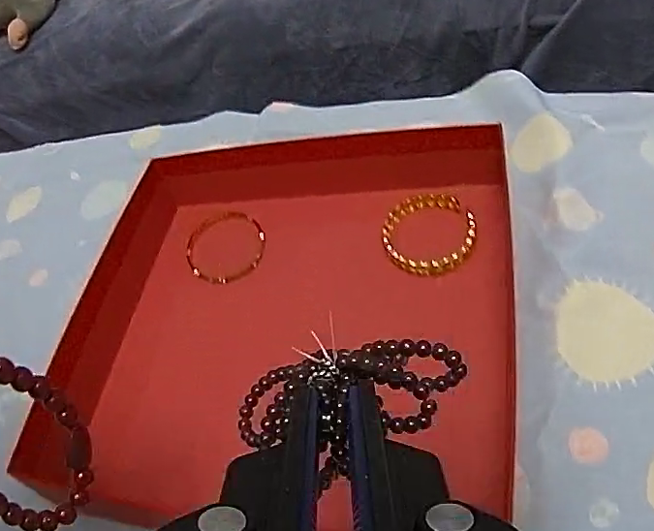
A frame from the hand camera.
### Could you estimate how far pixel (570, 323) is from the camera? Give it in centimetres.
29.5 cm

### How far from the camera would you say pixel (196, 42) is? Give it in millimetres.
890 mm

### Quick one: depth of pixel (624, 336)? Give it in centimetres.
28.4 cm

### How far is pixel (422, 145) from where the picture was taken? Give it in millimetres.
364 mm

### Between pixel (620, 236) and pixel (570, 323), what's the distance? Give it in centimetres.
7.3 cm

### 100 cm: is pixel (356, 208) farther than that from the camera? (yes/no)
no

